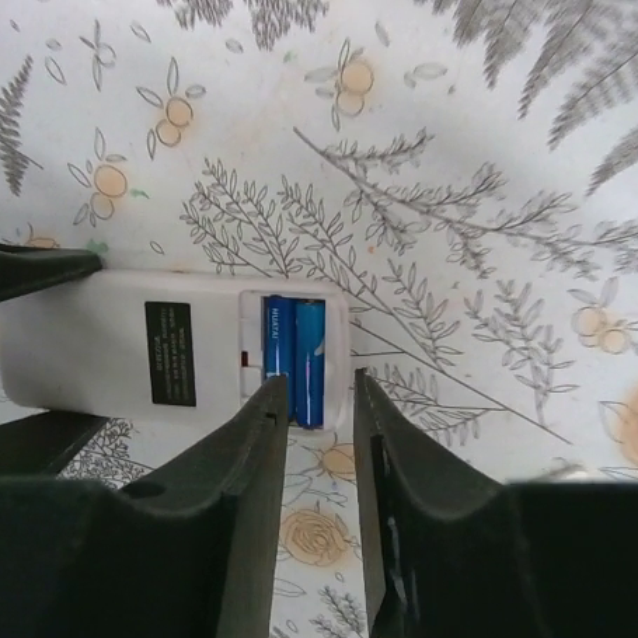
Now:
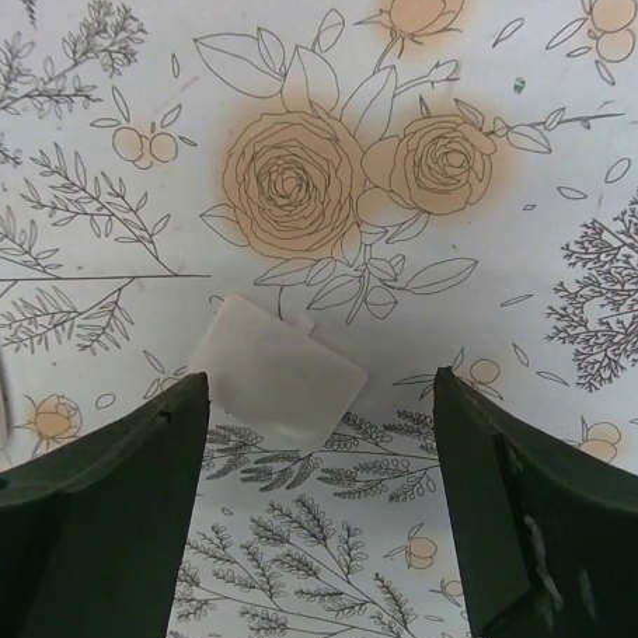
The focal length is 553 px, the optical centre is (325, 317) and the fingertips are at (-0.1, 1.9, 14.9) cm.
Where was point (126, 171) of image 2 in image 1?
[569, 338]
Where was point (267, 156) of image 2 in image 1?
out of view
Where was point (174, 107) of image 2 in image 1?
out of view
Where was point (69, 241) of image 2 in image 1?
[476, 354]
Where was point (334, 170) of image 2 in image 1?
out of view
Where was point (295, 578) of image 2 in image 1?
out of view
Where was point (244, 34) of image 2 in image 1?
out of view
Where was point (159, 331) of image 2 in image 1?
[492, 455]
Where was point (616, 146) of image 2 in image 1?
out of view
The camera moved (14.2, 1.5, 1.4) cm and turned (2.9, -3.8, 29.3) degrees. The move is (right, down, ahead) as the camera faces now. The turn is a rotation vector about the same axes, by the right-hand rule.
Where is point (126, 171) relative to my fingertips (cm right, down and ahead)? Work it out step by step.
In image 1: (569, 338)
Lens distortion: small
Corrected for the turn = (569, 338) rotated by (-2.9, 3.8, -29.3) degrees = (597, 231)
Parallax in x = 597 - 126 = 471 px
Pixels from centre = 597 - 325 = 272 px
Depth = (focal length * move right - pixels from centre * move ahead) / parallax = (553 * 14.2 - 272 * 1.4) / 471 = (7852.6 - 380.8) / 471 = 7471.8 / 471 = 15.9 cm
Right of the camera = (x - centre x) * depth / focal length = (126 - 325) * 15.9 / 553 = -5.7 cm
Down from the camera = (y - centre y) * depth / focal length = (171 - 317) * 15.9 / 553 = -4.2 cm
Offset = (right, down, depth) - fingertips = (-5.7, -4.2, 15.9) - (-0.1, 1.9, 14.9) = (-5.6, -6.1, 1.0) cm
Would closing now pinch that exact spot? no
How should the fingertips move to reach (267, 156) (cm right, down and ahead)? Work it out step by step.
In image 1: out of view, so can't triangulate
Depth ~ 15.1 cm
Right of the camera = (x - centre x) * depth / focal length = (267 - 325) * 15.1 / 553 = -1.6 cm
Down from the camera = (y - centre y) * depth / focal length = (156 - 317) * 15.1 / 553 = -4.4 cm
Offset = (right, down, depth) - fingertips = (-1.6, -4.4, 15.1) - (-0.1, 1.9, 14.9) = (-1.5, -6.3, 0.2) cm
Would closing now pinch that exact spot? no
